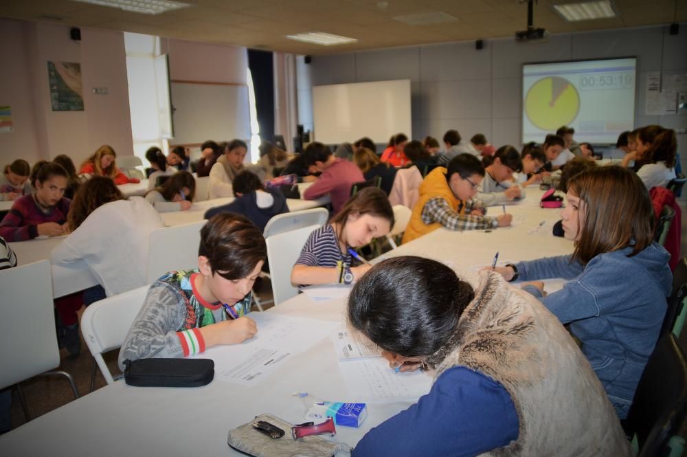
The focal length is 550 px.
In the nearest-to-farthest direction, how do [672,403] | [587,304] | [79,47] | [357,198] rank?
1. [672,403]
2. [587,304]
3. [357,198]
4. [79,47]

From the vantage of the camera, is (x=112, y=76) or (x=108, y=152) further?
(x=112, y=76)

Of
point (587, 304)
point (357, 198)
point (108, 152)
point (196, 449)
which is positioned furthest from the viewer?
point (108, 152)

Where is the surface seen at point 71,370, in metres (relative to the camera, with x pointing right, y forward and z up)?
(-1.64, 3.32, -0.86)

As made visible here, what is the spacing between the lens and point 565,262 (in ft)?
7.98

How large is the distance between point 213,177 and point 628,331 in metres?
4.88

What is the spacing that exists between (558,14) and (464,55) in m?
2.93

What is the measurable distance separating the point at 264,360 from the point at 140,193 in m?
5.05

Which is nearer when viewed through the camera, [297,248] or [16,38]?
[297,248]

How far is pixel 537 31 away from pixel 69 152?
662cm

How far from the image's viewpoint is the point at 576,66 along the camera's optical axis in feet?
31.3

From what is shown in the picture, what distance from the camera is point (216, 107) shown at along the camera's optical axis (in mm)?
10297

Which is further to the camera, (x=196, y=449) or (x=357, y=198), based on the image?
(x=357, y=198)

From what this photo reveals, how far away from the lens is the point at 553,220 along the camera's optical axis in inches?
152

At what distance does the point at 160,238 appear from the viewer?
294 centimetres

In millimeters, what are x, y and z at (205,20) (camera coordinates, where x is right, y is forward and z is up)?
(-1860, 7395, 2788)

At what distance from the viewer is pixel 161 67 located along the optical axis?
929 cm

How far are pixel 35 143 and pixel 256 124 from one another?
175 inches

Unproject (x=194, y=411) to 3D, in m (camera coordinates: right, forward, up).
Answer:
(-0.37, 1.36, -0.45)

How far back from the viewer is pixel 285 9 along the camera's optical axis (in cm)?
675

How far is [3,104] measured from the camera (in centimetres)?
745

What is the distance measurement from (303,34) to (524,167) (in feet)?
15.1

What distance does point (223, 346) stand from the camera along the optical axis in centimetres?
176
